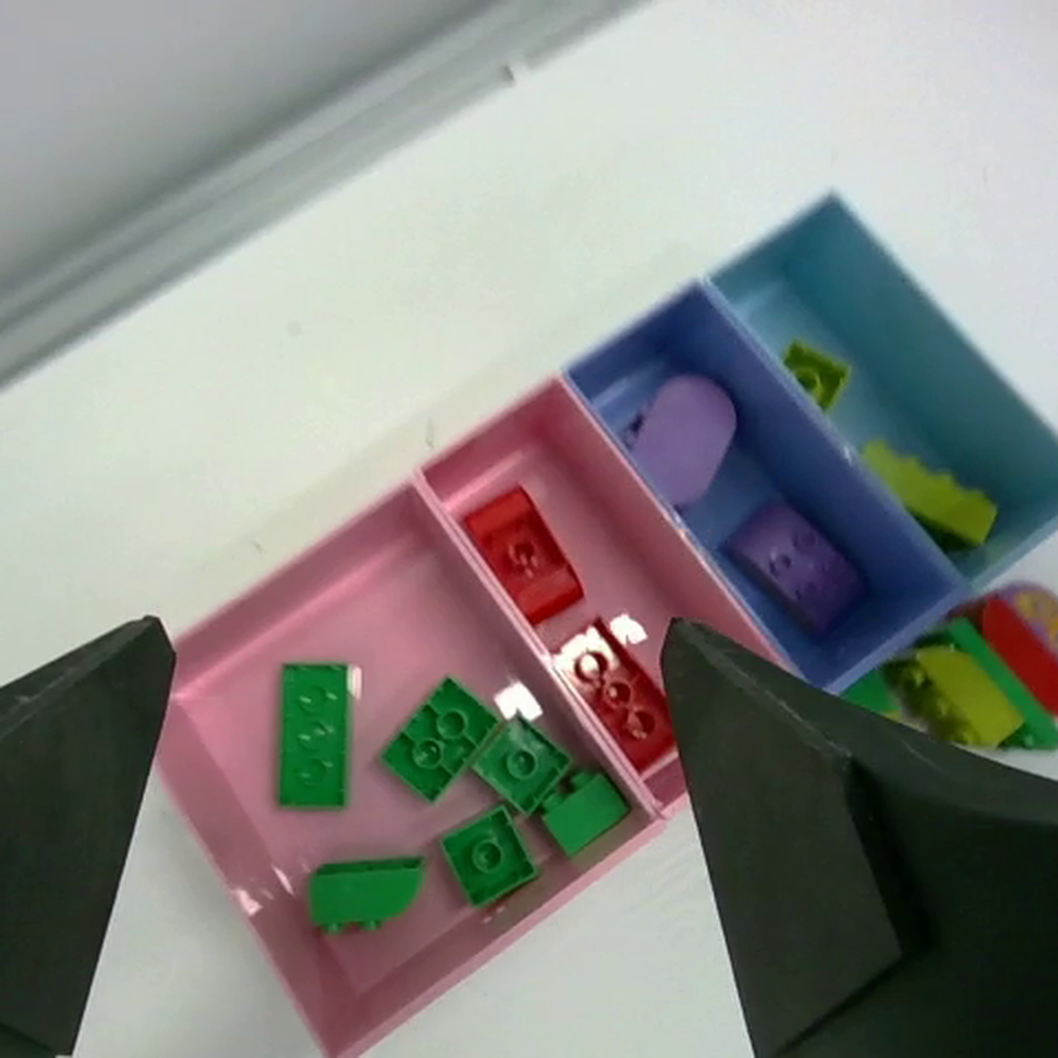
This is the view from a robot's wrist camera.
> For a viewer looking at a mirror reflection of this photo, which item sits on the left-hand side, the purple lego at pixel [779, 545] or the green lego at pixel [490, 860]?
the purple lego
> Would 'it's to the left of the green lego at pixel [490, 860]' be a correct hint for locating the purple lego at pixel [779, 545] in this photo?
no
